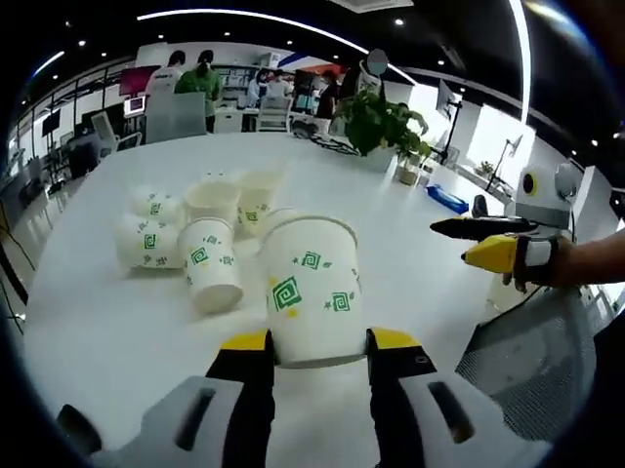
The surface at (x=394, y=315) is at a depth of 0.23 m.
For the potted plant at (x=384, y=125) versus the loose cups at (x=190, y=234), closer to the camera is the loose cups.
From where the picture was taken, the surface at (x=299, y=399) is about 0.14 m away.
The range from the camera to the held cup at (x=311, y=291) is 0.10 m.
